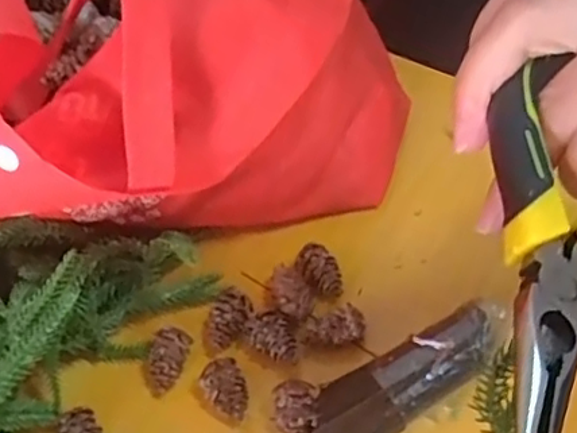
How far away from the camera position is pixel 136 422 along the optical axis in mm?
408

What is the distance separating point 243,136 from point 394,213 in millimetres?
146

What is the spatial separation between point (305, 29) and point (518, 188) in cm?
19.3

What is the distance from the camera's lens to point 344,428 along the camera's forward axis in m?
0.365

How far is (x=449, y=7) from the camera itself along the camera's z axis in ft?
3.234

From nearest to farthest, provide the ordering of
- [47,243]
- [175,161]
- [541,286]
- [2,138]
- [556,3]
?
[541,286]
[556,3]
[2,138]
[175,161]
[47,243]

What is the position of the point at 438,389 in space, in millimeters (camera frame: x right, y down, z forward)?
(77, 89, 377)

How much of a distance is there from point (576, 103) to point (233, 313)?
24.3 centimetres

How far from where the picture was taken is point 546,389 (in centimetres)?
18.0

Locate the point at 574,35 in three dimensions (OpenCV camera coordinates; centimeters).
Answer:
(8.7, -5.5, 22.9)

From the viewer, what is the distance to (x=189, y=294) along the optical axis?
44.1 centimetres

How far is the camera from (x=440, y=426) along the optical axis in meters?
0.388

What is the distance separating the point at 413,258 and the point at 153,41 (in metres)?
0.211

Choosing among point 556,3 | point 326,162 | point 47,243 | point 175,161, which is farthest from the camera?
point 326,162

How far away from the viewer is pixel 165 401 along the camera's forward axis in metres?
0.412

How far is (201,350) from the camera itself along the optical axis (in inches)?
16.84

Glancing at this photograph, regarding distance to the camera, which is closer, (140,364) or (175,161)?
(175,161)

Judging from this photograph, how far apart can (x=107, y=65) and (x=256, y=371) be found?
18.3 centimetres

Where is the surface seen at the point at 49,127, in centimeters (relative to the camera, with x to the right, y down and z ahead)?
(-10.9, -4.0, 34.9)

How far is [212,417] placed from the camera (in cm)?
40.4

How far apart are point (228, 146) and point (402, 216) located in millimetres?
153

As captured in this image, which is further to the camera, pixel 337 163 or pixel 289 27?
pixel 337 163

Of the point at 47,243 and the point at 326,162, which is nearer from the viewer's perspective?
the point at 47,243
